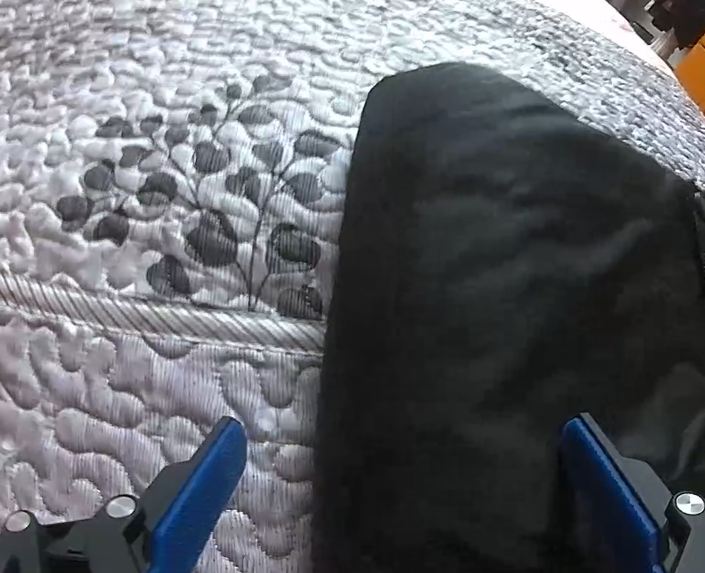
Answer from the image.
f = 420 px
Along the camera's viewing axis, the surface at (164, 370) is 16.7 centimetres out.
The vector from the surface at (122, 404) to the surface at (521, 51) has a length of 47.3 centimetres.
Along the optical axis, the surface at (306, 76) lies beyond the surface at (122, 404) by 10.7 centimetres.
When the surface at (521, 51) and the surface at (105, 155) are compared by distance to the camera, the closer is the surface at (105, 155).
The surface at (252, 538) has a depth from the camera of 14.1 centimetres.
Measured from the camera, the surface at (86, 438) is 14.4 centimetres away.
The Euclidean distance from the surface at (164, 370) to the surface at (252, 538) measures 8.0 centimetres.
